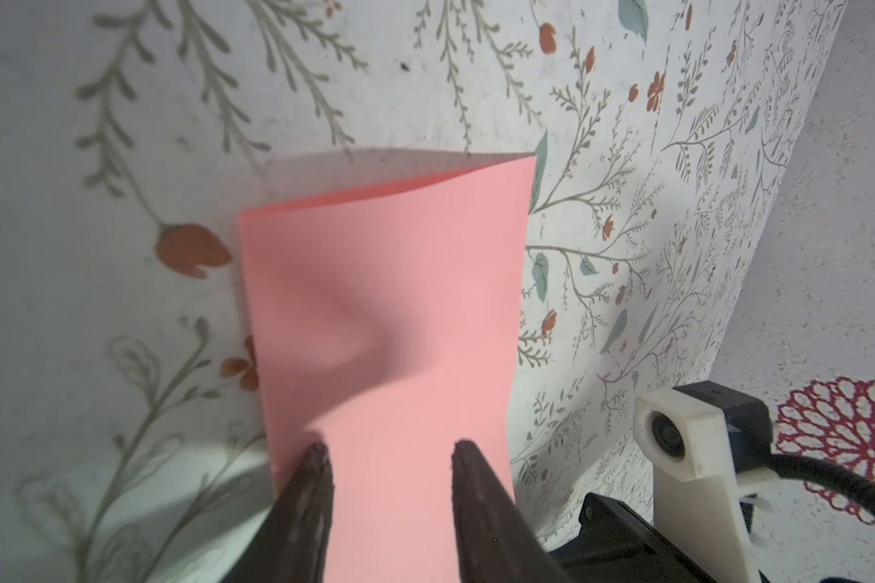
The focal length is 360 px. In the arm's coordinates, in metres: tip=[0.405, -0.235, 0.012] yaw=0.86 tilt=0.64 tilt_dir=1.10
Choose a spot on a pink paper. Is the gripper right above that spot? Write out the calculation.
Pink paper: at (381, 269)
Where the gripper would land: (374, 443)
Gap right in the picture ≈ 0.002 m
Gap up in the picture ≈ 0.048 m
Picture right, in the arm's axes = (cos(yaw), sin(yaw)) = (cos(0.86), sin(0.86)) = (0.652, 0.758)
Picture up, in the arm's axes = (-sin(yaw), cos(yaw)) = (-0.758, 0.652)
Move = gap right × picture right + gap up × picture up = 0.002 × (0.652, 0.758) + 0.048 × (-0.758, 0.652) = (-0.035, 0.033) m
Target = tip + move = (0.405, -0.235) + (-0.035, 0.033) = (0.370, -0.202) m
Length of the move = √((-0.035)² + 0.033²) = 0.048 m
Lined up (within 0.02 m)? 0.048 ≥ 0.02, so no
